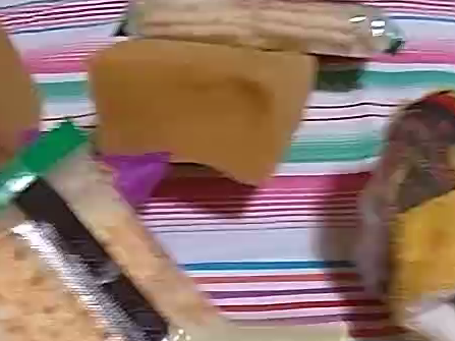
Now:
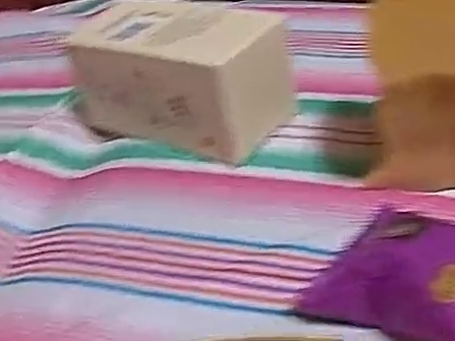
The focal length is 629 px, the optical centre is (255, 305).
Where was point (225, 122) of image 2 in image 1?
out of view
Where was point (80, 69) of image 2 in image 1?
out of view
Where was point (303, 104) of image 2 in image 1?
out of view
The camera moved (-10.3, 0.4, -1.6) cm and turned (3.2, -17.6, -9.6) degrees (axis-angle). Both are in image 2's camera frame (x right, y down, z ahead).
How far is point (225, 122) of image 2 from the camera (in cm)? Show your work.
In image 1: out of view, so can't triangulate
Depth ≈ 24.8 cm
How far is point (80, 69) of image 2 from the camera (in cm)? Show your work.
In image 1: out of view, so can't triangulate
Depth ≈ 27.5 cm
